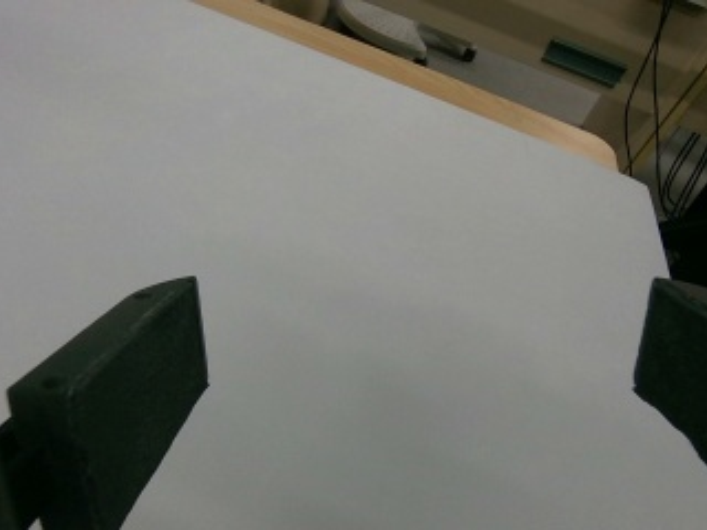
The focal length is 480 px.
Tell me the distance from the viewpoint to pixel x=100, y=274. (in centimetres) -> Close to 19 centimetres.
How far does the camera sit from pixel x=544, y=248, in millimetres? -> Approximately 264 millimetres.
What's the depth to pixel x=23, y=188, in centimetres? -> That's 21 centimetres.
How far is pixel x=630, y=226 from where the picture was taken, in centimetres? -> About 30 centimetres.
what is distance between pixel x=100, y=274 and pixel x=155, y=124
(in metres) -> roughly 0.11 metres
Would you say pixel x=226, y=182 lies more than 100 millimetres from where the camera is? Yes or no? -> Yes.
